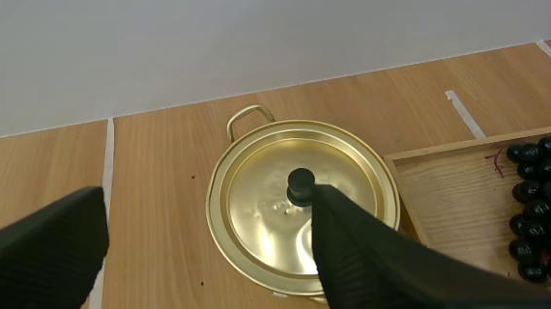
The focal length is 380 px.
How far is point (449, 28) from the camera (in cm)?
48.9
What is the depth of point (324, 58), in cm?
49.7
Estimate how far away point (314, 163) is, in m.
0.358
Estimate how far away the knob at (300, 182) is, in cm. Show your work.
Real size: about 3.4 cm
Opposite edges: (298, 206), (302, 168)
Size in pixels = sqrt((302 - 298)^2 + (206 - 168)^2) = 38 px
Depth = focal length * real size / size in pixels = 380 * 3.4 / 38 = 34.0 cm
